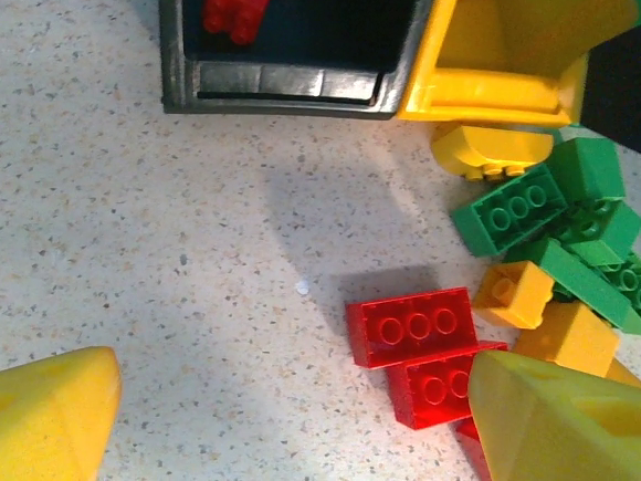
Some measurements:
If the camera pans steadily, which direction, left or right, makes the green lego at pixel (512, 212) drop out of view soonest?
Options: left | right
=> left
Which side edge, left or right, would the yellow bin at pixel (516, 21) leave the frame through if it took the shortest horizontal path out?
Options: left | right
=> right
